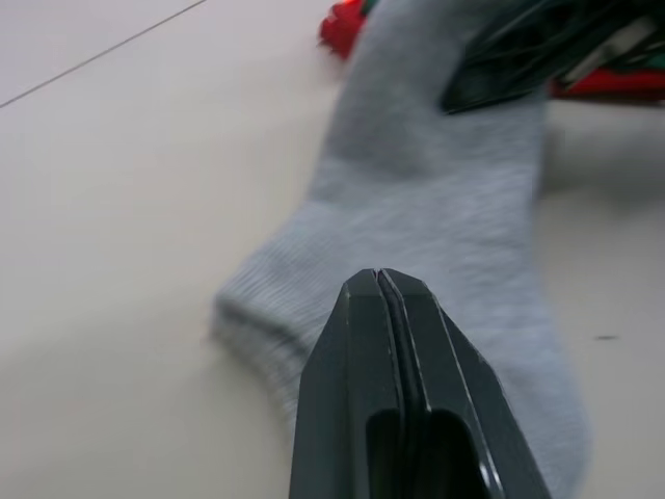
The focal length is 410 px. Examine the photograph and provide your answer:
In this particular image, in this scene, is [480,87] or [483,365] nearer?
[483,365]

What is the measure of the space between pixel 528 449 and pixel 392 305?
1.19 inches

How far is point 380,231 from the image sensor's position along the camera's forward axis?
0.435 feet

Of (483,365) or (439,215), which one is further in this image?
(439,215)

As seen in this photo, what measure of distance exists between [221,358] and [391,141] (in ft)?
0.300

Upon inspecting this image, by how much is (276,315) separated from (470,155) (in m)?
0.096

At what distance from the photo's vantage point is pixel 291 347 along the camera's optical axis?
102 millimetres

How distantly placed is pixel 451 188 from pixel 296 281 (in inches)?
2.70

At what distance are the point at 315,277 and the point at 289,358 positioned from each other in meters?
0.023

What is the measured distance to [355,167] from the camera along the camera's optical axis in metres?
0.148

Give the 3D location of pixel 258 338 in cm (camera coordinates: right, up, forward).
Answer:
(-1.9, -2.4, 10.9)

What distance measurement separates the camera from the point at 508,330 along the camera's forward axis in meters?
0.114

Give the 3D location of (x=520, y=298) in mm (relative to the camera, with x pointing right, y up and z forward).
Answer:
(56, -15, 121)

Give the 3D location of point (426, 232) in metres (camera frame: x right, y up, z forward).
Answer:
(0.031, 0.005, 0.134)

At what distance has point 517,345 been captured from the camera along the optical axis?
0.363 feet

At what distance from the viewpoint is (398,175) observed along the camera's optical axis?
147 millimetres

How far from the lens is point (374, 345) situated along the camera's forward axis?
0.213 ft

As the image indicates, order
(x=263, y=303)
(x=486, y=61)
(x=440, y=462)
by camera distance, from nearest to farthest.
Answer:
(x=440, y=462) < (x=263, y=303) < (x=486, y=61)

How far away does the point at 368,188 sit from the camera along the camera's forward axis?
0.145 m

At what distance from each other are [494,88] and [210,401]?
144 millimetres

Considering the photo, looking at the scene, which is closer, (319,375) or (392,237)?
(319,375)

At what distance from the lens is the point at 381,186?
14.5 centimetres

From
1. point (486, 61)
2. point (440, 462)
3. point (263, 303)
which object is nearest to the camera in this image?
point (440, 462)
